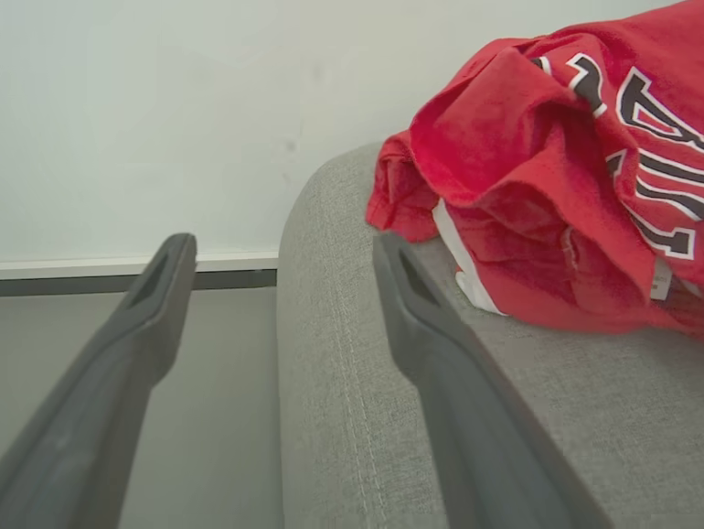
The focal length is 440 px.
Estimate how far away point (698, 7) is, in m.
0.198
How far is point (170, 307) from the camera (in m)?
0.091
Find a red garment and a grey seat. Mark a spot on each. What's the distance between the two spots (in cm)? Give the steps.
Red garment: pixel (626, 141), depth ≈ 17.8 cm
Grey seat: pixel (696, 443), depth ≈ 17.5 cm
Gap in the image plane ≈ 12.9 cm
Depth gap = 17.8 - 17.5 = 0.3 cm
Distance = √(gap in the image plane² + depth gap²) = √(12.9² + 0.3²) = 12.9 cm
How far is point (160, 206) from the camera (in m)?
0.617
